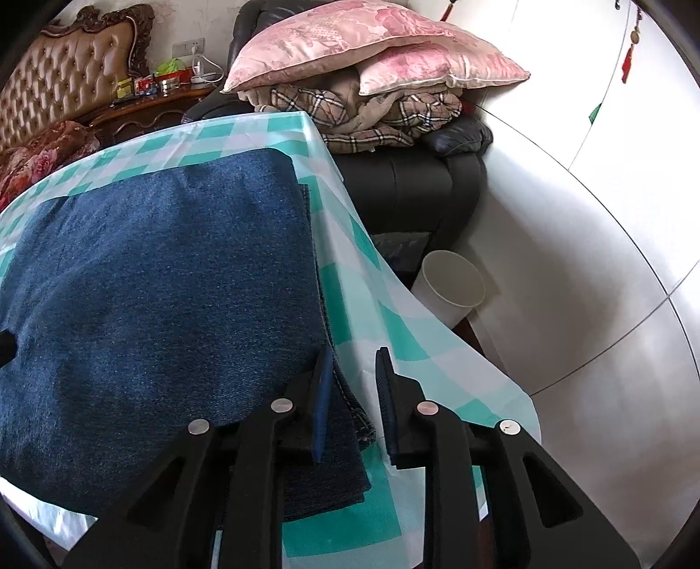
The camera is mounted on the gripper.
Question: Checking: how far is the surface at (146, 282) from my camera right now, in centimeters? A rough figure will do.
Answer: Approximately 11 centimeters.

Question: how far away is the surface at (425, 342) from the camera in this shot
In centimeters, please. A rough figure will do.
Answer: Depth: 24 centimeters.

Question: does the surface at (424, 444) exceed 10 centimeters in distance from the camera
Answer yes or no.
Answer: no

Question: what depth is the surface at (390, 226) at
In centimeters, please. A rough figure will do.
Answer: 75 centimeters.

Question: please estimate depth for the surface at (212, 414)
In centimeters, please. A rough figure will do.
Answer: It's about 9 centimeters away.

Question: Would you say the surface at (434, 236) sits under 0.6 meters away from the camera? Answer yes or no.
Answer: no

